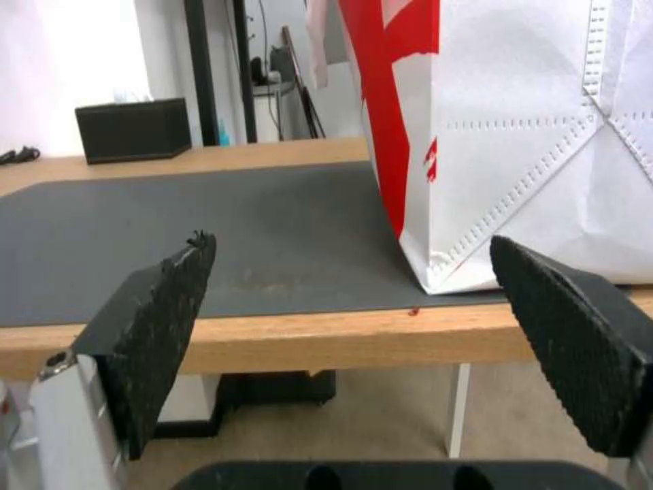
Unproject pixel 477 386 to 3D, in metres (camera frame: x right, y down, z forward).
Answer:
(0.556, 0.402, 1.236)

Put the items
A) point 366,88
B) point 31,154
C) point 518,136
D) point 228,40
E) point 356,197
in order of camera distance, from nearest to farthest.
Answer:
point 518,136
point 366,88
point 356,197
point 31,154
point 228,40

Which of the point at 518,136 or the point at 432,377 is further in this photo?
the point at 432,377

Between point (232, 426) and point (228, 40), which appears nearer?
point (232, 426)

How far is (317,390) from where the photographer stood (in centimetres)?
124.2

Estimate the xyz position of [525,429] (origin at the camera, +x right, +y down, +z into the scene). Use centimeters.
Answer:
(65.1, 46.4, 109.1)

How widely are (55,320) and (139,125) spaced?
0.558 metres

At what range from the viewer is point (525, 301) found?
0.347 feet

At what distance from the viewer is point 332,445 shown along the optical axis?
1.103 meters

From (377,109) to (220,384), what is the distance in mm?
1160

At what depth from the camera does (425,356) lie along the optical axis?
9.63 inches

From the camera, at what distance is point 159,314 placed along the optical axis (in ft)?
0.285

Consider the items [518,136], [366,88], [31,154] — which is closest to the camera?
[518,136]

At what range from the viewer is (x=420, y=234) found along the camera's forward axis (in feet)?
0.862

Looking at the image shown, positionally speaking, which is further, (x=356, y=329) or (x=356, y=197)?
(x=356, y=197)

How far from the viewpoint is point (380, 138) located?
0.918 ft

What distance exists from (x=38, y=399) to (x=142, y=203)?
495 millimetres

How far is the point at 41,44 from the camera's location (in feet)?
2.664

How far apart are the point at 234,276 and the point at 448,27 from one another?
234mm

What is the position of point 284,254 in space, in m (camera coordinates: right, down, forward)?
(-0.046, 0.009, 0.341)

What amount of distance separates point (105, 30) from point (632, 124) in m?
1.010

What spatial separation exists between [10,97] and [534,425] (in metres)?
1.694

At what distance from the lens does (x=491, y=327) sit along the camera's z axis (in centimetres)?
23.8
